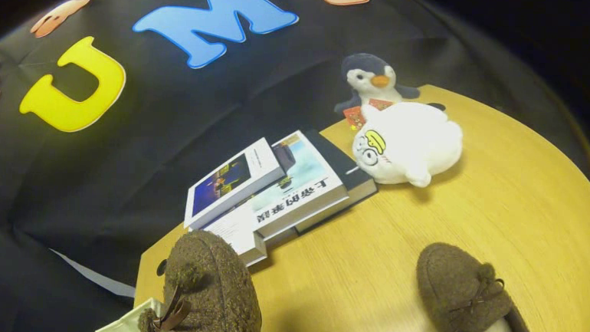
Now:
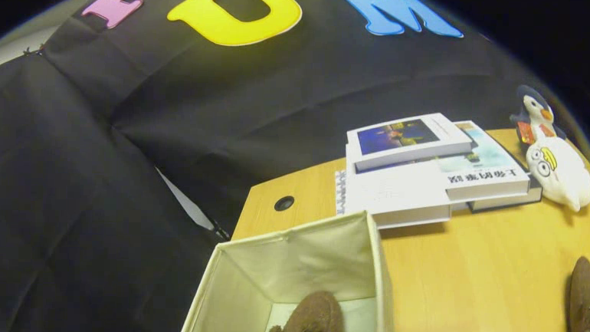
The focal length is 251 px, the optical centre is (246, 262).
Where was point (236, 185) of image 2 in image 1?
[130, 256]
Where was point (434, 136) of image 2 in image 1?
[247, 174]
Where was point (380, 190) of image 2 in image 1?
hidden
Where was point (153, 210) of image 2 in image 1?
[71, 293]
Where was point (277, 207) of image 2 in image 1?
[158, 272]
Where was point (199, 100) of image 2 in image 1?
[71, 190]
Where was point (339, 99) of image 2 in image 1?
[179, 156]
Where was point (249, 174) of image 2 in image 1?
[136, 244]
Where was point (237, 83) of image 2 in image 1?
[94, 167]
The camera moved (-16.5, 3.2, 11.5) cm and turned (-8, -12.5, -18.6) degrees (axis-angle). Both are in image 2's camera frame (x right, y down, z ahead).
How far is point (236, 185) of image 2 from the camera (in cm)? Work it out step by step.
Same point in image 1: (130, 256)
Lens distortion: too large to triangulate
Estimated depth ≈ 86.0 cm
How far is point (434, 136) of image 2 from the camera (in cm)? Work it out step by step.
Same point in image 1: (247, 174)
Lens distortion: too large to triangulate
Estimated depth ≈ 29.7 cm
